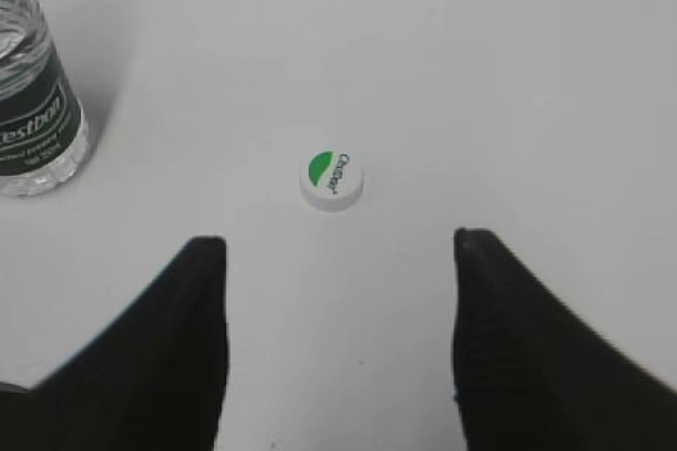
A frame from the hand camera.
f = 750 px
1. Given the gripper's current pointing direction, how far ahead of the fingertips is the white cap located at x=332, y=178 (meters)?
Approx. 0.221 meters
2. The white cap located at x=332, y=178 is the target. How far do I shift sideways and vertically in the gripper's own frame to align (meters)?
Left 0.001 meters and down 0.095 meters
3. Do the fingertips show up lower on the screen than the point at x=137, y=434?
No
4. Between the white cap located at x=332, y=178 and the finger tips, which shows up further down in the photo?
The finger tips
